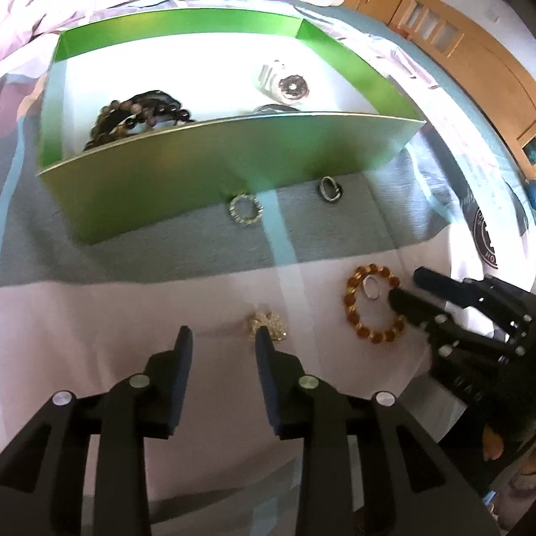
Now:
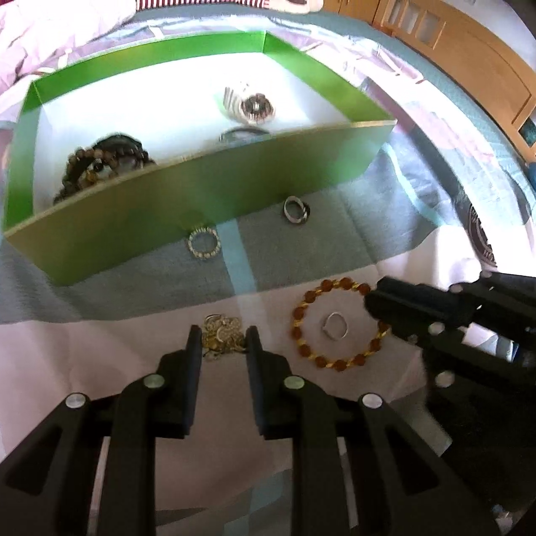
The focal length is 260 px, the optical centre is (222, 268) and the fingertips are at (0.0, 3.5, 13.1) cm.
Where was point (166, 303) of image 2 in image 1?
[206, 268]
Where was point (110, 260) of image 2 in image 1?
[148, 217]
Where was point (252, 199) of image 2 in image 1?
[290, 173]
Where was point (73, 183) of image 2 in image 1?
[106, 134]
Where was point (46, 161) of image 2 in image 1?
[71, 114]
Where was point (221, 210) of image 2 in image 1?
[261, 180]
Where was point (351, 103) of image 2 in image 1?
[381, 97]
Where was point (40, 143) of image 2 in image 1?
[67, 94]
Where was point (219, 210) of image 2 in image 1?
[258, 179]
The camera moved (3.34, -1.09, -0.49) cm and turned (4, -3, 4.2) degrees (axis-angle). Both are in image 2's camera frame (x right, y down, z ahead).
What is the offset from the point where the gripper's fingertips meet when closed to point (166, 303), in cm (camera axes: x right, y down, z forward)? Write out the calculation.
Match in image 1: (206, 268)
Lens distortion: small
Corrected for the turn = (206, 268) rotated by (-4, 3, -4.2) degrees = (220, 287)
Parallax in x = 220 - 166 = 54 px
Pixels from centre = 220 - 222 = -2 px
Depth = (focal length * move right - pixels from centre * move ahead) / parallax = (260 * 3.34 - (-2) * (-0.49)) / 54 = (868.4 - 0.98) / 54 = 867.42 / 54 = 16.1 cm
Right of the camera = (x - centre x) * depth / focal length = (166 - 222) * 16.1 / 260 = -3.5 cm
Down from the camera = (y - centre y) * depth / focal length = (303 - 268) * 16.1 / 260 = 2.2 cm
From the fingertips = (right, down, depth) - fingertips = (-3.5, 2.2, 16.1) - (0.0, 3.5, 13.1) = (-3.5, -1.3, 3.0) cm
If I closed now, would that point be between the fingertips? no
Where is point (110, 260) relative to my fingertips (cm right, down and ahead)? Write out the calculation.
Match in image 1: (148, 217)
Lens distortion: too large to triangulate
Depth: about 15.3 cm
Right of the camera: about -7.0 cm
Down from the camera: about -0.5 cm
From the fingertips = (right, down, depth) - fingertips = (-7.0, -0.5, 15.3) - (0.0, 3.5, 13.1) = (-7.0, -4.0, 2.2) cm
If I closed now, would that point be between the fingertips? no
